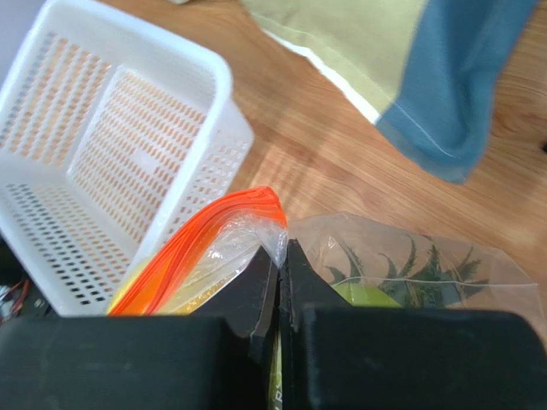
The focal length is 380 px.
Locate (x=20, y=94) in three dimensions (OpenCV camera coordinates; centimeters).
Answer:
(-32.5, -14.2, 48.7)

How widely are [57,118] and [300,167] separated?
14.62 inches

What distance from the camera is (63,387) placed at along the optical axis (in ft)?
0.103

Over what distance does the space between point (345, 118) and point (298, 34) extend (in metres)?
0.084

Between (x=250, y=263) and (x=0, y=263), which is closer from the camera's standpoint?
(x=250, y=263)

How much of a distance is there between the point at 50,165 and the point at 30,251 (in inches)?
7.61

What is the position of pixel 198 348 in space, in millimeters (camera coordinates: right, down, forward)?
(-7, 13, 34)

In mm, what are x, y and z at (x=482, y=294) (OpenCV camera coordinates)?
(146, 63, 262)

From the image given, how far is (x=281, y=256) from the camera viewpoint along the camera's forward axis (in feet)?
0.404

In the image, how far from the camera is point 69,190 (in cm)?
53.0

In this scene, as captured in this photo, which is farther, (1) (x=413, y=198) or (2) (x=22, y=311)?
(2) (x=22, y=311)

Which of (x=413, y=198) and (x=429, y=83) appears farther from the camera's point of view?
(x=413, y=198)

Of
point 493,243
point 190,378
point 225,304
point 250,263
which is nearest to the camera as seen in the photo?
point 190,378

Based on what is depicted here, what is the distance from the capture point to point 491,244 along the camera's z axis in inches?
10.64

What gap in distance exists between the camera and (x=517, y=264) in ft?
0.852

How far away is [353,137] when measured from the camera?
0.339m

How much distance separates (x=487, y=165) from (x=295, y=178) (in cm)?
16.2

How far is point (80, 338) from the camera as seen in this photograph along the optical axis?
0.111 ft

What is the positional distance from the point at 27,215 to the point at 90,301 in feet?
0.556

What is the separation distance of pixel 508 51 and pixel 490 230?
0.122m

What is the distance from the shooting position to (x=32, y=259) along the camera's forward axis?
381 mm

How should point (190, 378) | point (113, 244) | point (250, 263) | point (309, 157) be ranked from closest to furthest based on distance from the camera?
1. point (190, 378)
2. point (250, 263)
3. point (309, 157)
4. point (113, 244)

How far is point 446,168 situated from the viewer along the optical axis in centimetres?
22.7
